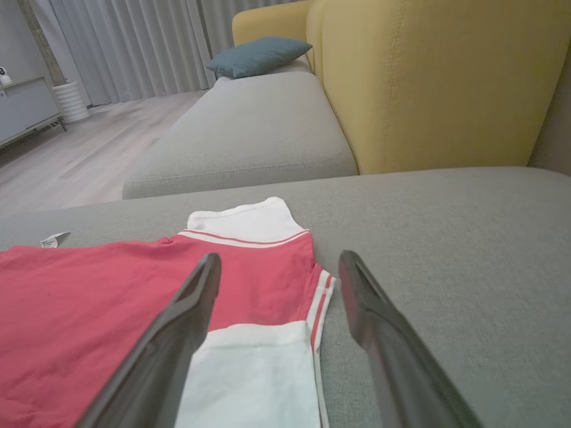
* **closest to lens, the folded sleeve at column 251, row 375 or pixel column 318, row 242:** the folded sleeve at column 251, row 375
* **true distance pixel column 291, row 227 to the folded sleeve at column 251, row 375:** 17.9 cm
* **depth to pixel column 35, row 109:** 243.5 cm
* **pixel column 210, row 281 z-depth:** 9.3 cm
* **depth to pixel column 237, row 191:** 46.6 cm
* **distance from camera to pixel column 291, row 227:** 34.6 cm
